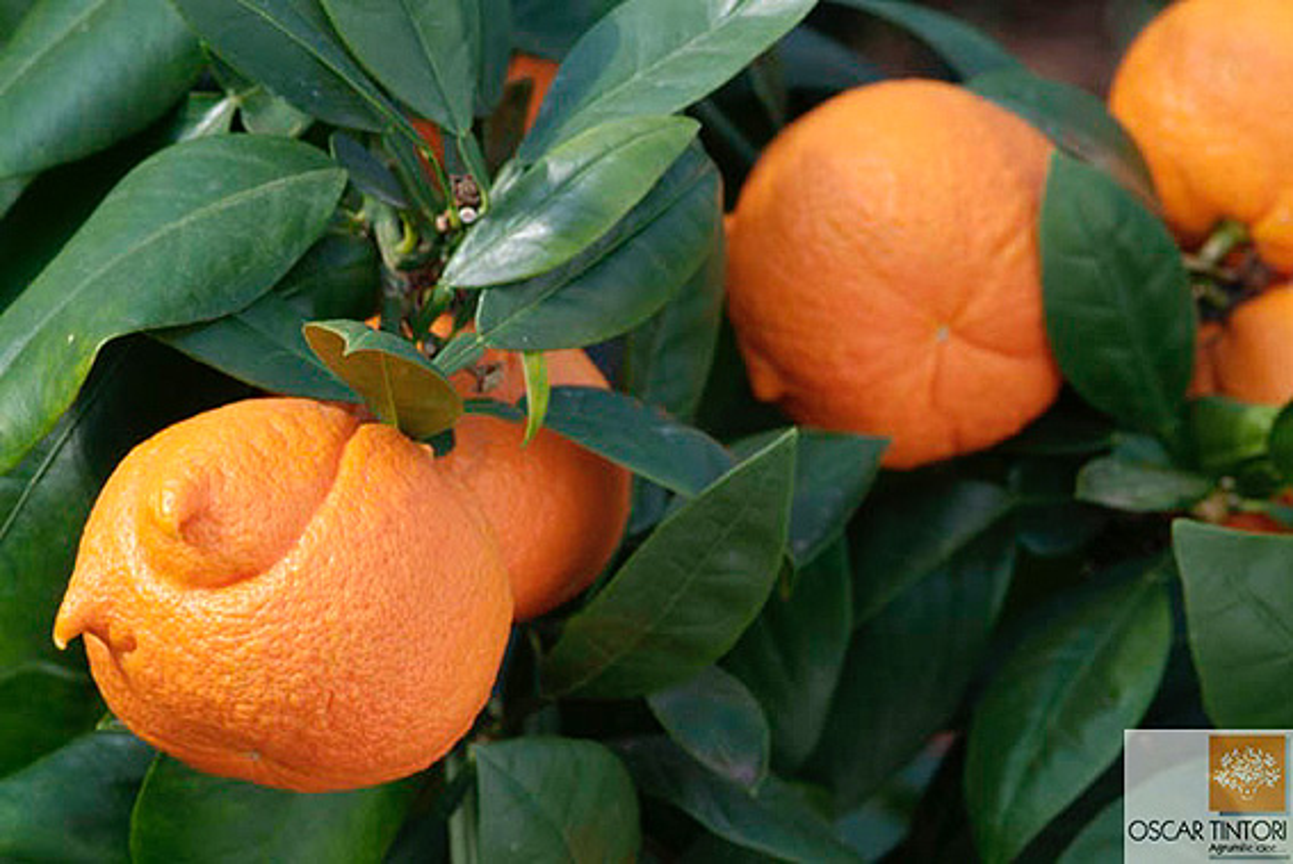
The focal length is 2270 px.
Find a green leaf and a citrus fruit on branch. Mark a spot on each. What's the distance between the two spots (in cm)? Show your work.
Green leaf: at (1116, 299), depth ~ 51.9 cm
Citrus fruit on branch: at (288, 596), depth ~ 37.4 cm
Difference across the image ~ 17.6 cm
Depth difference = 51.9 - 37.4 = 14.5 cm
Total distance = sqrt(difference across the image**2 + depth difference**2) = sqrt(17.6**2 + 14.5**2) = 22.8 cm
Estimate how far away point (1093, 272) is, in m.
0.513
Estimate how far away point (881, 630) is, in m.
0.547
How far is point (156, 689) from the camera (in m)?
0.377
